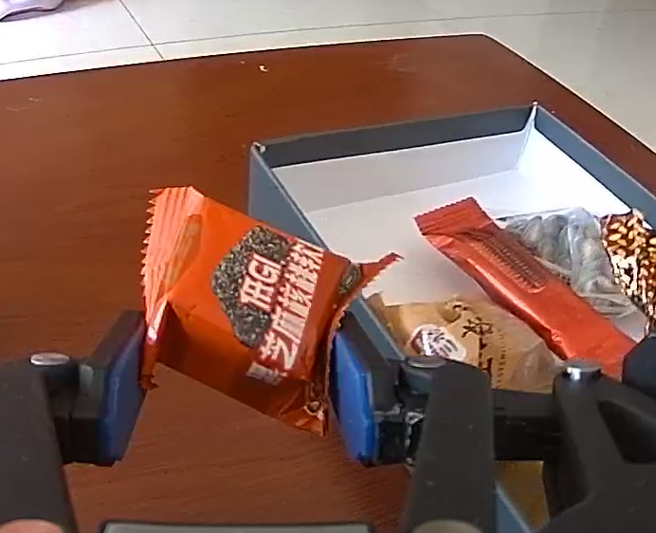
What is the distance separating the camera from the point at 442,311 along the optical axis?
0.753 ft

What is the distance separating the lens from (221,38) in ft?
5.04

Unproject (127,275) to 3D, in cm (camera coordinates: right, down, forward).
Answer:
(-8.2, 0.5, 28.3)

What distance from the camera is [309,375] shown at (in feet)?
0.44

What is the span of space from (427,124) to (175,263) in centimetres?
21.9

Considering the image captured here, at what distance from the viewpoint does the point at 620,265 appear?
28.1 cm

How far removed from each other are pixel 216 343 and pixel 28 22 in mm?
1620

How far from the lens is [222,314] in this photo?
131 mm

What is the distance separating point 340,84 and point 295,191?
152mm

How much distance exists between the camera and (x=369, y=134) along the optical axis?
31.6 centimetres

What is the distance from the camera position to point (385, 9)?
71.05 inches

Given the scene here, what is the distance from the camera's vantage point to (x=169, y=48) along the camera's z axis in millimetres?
1451

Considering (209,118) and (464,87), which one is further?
(464,87)

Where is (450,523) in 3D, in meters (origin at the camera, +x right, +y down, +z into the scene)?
(0.013, 0.026, 0.067)

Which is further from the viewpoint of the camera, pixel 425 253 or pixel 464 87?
pixel 464 87

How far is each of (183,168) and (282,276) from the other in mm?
217

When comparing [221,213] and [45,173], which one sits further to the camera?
[45,173]

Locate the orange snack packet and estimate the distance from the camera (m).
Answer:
(256, 313), 0.136 m
